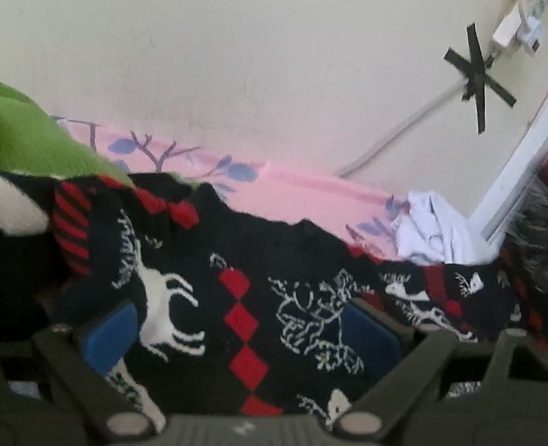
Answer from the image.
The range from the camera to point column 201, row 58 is 35.1 cm.
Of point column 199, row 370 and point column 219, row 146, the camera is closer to point column 199, row 370.
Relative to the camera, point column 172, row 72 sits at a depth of 34.8 cm.
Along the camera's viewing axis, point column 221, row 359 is 19.4 cm out.
